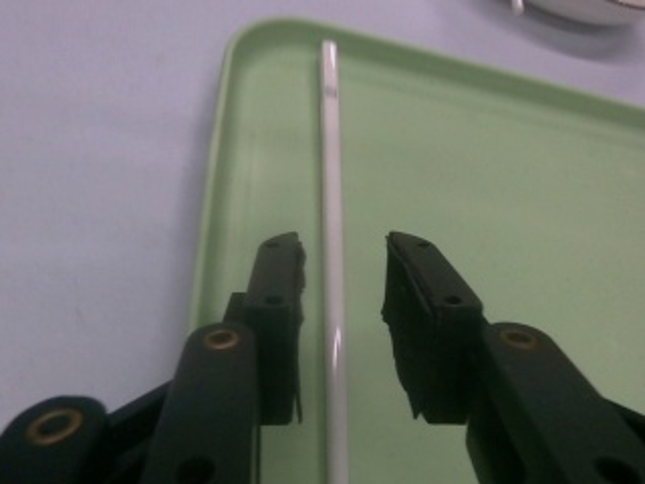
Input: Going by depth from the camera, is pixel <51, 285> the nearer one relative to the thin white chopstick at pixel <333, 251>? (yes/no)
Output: Yes
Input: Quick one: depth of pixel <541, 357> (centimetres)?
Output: 6.7 centimetres
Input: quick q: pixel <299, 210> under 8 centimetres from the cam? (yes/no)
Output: No
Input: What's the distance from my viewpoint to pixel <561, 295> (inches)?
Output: 6.9 inches
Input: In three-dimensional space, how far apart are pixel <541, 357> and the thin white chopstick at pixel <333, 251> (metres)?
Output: 0.087 metres
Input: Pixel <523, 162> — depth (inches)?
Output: 8.0 inches
